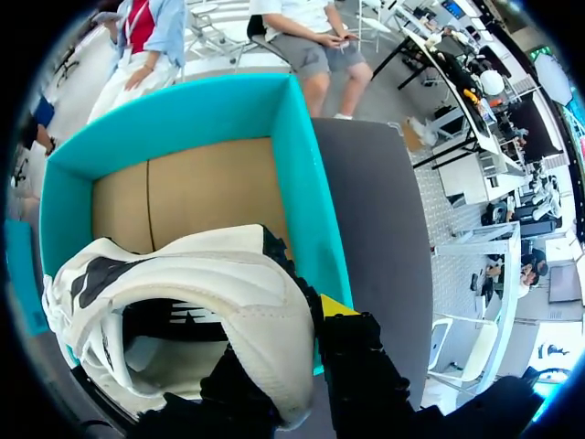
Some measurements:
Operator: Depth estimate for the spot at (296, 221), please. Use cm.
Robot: 23.8 cm
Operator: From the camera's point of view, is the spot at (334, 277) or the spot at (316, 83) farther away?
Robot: the spot at (316, 83)
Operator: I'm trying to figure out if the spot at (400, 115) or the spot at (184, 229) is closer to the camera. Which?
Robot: the spot at (184, 229)
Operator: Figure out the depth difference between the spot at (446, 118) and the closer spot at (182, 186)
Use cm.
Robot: 108.3 cm
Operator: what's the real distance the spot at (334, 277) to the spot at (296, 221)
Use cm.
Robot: 9.7 cm
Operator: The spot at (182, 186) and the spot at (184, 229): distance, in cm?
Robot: 6.3 cm
